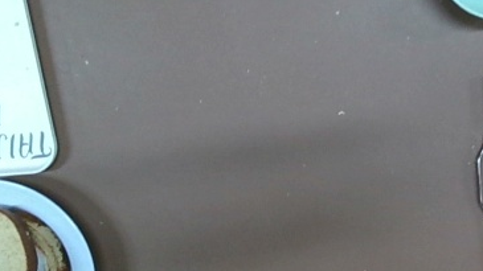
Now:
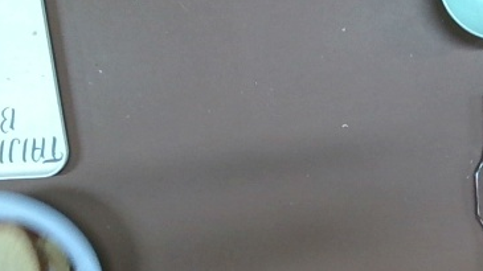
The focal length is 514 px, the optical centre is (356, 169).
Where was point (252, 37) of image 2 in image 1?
[242, 23]
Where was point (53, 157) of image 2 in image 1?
[42, 153]
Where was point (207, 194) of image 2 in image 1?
[201, 187]
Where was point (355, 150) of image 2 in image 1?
[352, 137]
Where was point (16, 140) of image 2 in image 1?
[3, 136]
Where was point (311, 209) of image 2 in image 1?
[309, 200]
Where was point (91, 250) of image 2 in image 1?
[85, 247]
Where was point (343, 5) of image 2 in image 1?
out of view
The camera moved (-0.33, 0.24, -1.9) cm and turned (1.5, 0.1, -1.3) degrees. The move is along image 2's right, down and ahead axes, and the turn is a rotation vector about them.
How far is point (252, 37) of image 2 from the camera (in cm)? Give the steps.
In image 1: (242, 23)
Lens distortion: small
With the camera's turn undone = (242, 23) rotated by (-1.5, -0.1, 1.3) degrees = (245, 35)
Parallax in x = 245 - 252 = -7 px, too small to triangulate
Estimated depth ≈ 57.7 cm
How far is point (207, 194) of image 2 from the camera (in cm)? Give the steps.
In image 1: (201, 187)
Lens distortion: small
With the camera's turn undone = (201, 187) rotated by (-1.5, -0.1, 1.3) degrees = (199, 197)
Parallax in x = 199 - 207 = -8 px, too small to triangulate
Estimated depth ≈ 61.6 cm
